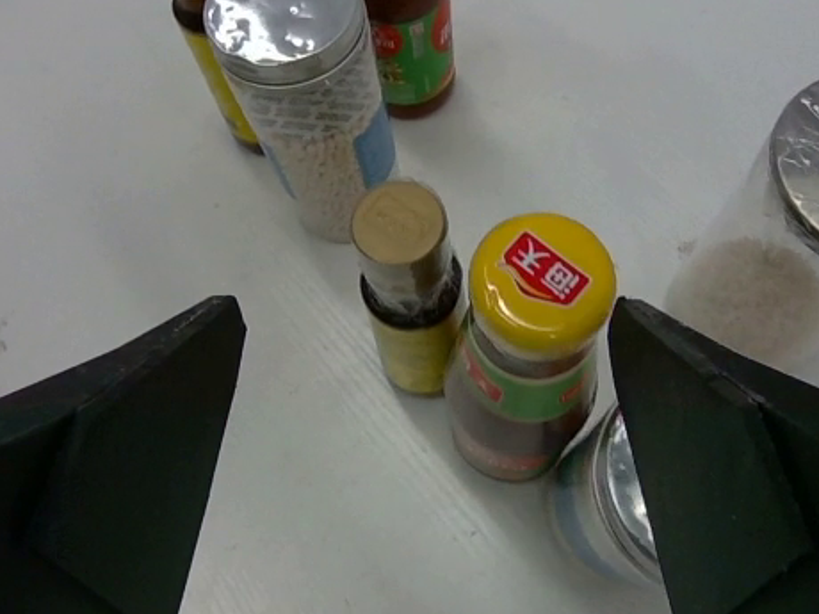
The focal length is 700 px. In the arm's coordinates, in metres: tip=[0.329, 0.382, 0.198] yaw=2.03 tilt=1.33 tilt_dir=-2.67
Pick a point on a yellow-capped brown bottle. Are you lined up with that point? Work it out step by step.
Yellow-capped brown bottle: at (531, 346)
Going straight down, the gripper lands at: (448, 454)
Gap right in the image ≈ 0.023 m
Gap up in the image ≈ -0.005 m (measured in the arm's xy plane; from this camera angle, the point appears above the landing spot)
Image right, in the arm's axes = (cos(yaw), sin(yaw)) = (cos(2.03), sin(2.03)) = (-0.443, 0.896)
Image up, in the arm's axes = (-sin(yaw), cos(yaw)) = (-0.896, -0.443)
Move = gap right × image right + gap up × image up = 0.023 × (-0.443, 0.896) + (-0.005) × (-0.896, -0.443) = (-0.006, 0.023) m
Goal = tip + move = (0.329, 0.382) + (-0.006, 0.023) = (0.323, 0.405) m
Length of the move = √((-0.006)² + 0.023²) = 0.024 m
Lined up (within 0.02 m)? 0.024 ≥ 0.02, so no
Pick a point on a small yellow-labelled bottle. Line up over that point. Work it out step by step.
Small yellow-labelled bottle: at (405, 289)
Going straight down, the gripper lands at: (448, 454)
Gap right in the image ≈ -0.010 m
Gap up in the image ≈ 0.030 m
Image right, in the arm's axes = (cos(yaw), sin(yaw)) = (cos(2.03), sin(2.03)) = (-0.443, 0.896)
Image up, in the arm's axes = (-sin(yaw), cos(yaw)) = (-0.896, -0.443)
Move = gap right × image right + gap up × image up = -0.010 × (-0.443, 0.896) + 0.030 × (-0.896, -0.443) = (-0.022, -0.022) m
Goal = tip + move = (0.329, 0.382) + (-0.022, -0.022) = (0.307, 0.360) m
Length of the move = √((-0.022)² + (-0.022)²) = 0.031 m
Lined up before the move (within 0.02 m)? 0.031 ≥ 0.02, so no
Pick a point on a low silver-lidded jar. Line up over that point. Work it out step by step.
Low silver-lidded jar: at (615, 502)
Going straight down, the gripper lands at: (448, 454)
Gap right in the image ≈ 0.045 m
Gap up in the image ≈ -0.033 m
Image right, in the arm's axes = (cos(yaw), sin(yaw)) = (cos(2.03), sin(2.03)) = (-0.443, 0.896)
Image up, in the arm's axes = (-sin(yaw), cos(yaw)) = (-0.896, -0.443)
Move = gap right × image right + gap up × image up = 0.045 × (-0.443, 0.896) + (-0.033) × (-0.896, -0.443) = (0.010, 0.055) m
Goal = tip + move = (0.329, 0.382) + (0.010, 0.055) = (0.339, 0.437) m
Length of the move = √(0.010² + 0.055²) = 0.056 m
Lined up before the move (within 0.02 m)? 0.056 ≥ 0.02, so no
